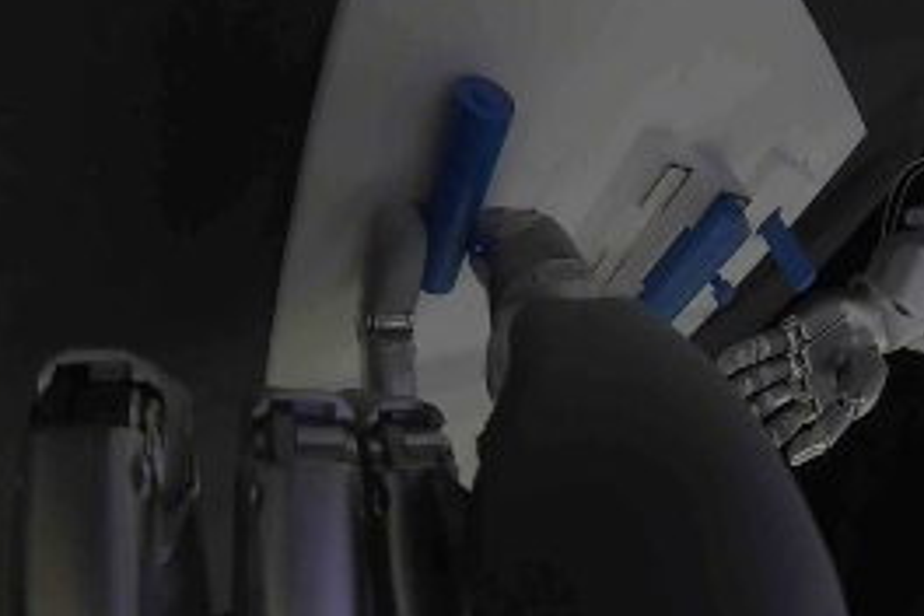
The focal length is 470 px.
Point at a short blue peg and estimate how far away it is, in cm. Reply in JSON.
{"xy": [463, 180], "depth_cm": 11.0}
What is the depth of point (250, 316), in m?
0.130
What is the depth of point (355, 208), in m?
0.116
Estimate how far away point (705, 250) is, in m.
0.172
